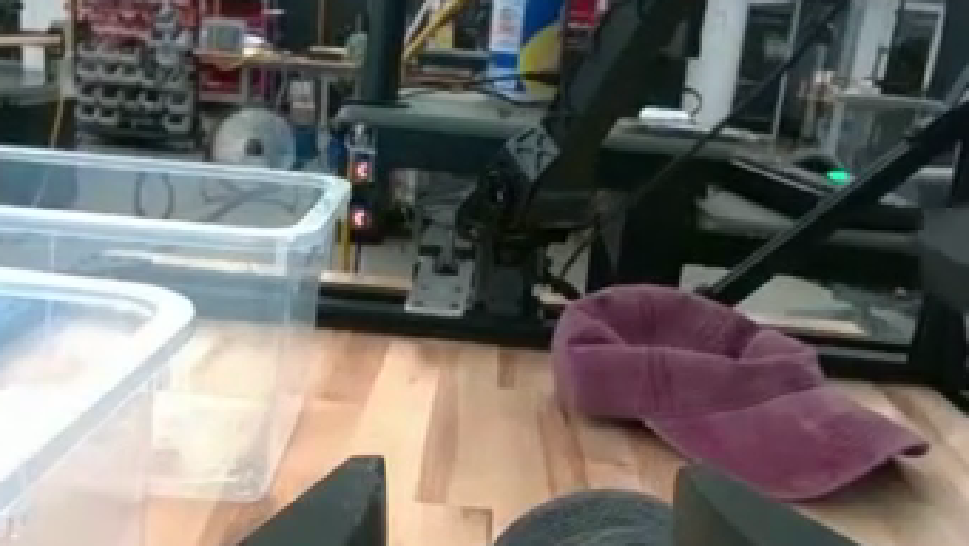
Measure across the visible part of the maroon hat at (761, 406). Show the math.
Physical size ~ 26.0 cm
Edges: (560, 319), (888, 462)
Apparent size = sqrt((888 - 560)**2 + (462 - 319)**2) = 358 px
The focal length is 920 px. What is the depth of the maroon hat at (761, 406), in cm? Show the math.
Distance from the camera = focal length * physical size / apparent size = 920 * 26.0 / 358 = 66.8 cm
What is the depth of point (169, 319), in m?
0.32
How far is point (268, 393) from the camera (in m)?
0.52
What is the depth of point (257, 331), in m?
0.51
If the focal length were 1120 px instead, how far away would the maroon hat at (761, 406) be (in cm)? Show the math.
Distance from the camera = focal length * physical size / apparent size = 1120 * 26.0 / 358 = 81.3 cm
